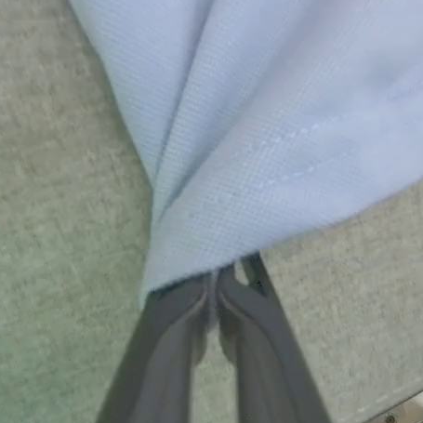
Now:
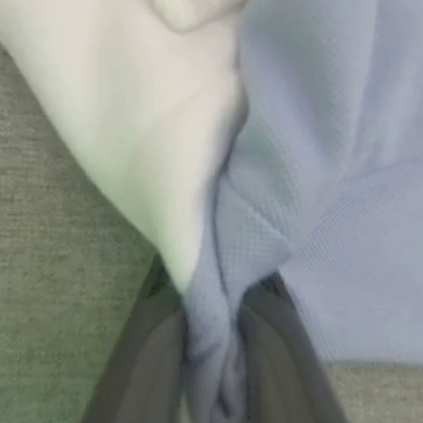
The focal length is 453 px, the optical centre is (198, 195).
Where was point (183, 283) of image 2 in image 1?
moved
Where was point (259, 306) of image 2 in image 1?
on the gripper
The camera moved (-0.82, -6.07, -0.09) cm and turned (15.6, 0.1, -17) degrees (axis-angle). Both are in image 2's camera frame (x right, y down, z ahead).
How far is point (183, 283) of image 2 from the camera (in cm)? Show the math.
Same point in image 1: it moved, so can't triangulate
Depth by eye ≈ 8.1 cm
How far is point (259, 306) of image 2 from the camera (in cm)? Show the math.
Same point in image 1: it moves with the camera, so can't triangulate
Depth by eye ≈ 7.8 cm
